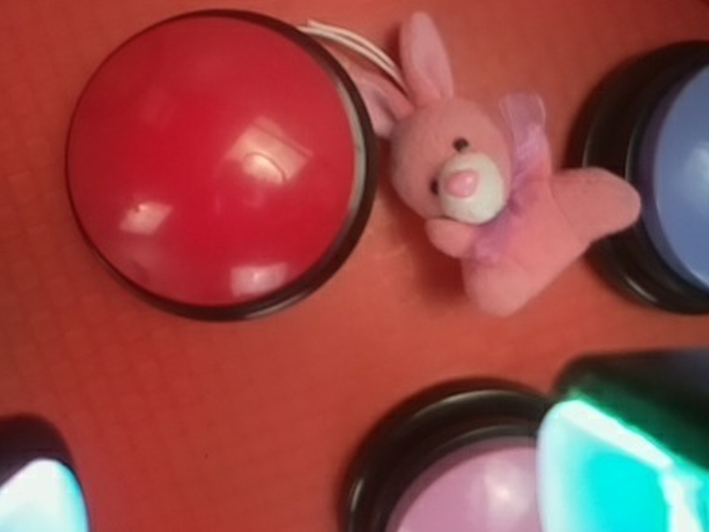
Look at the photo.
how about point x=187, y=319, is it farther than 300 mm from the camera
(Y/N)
N
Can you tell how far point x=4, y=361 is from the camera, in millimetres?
177 mm
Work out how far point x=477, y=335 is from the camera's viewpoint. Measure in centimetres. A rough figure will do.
20 cm
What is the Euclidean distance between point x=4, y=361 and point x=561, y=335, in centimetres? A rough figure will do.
18 cm
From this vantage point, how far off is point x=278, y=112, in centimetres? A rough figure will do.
14 cm
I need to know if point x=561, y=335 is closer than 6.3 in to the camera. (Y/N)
N
